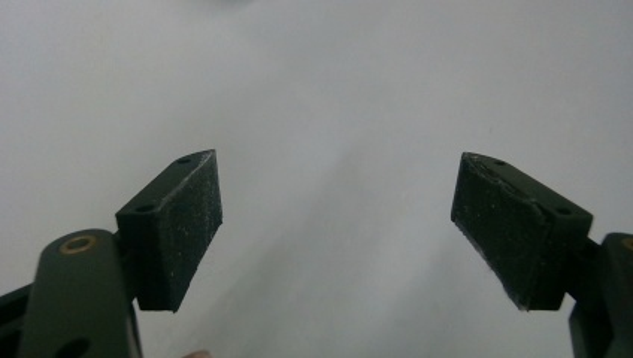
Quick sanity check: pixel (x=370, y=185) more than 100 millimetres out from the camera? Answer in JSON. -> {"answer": true}
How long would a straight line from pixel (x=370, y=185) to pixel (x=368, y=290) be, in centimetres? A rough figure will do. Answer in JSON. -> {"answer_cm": 5}
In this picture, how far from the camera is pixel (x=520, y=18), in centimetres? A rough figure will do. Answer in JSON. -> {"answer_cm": 23}
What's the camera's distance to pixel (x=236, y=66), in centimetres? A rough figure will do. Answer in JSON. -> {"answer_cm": 20}
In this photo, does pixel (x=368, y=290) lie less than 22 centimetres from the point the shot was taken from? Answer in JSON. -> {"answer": true}
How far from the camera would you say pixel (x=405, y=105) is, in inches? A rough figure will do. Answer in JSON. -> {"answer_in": 8}
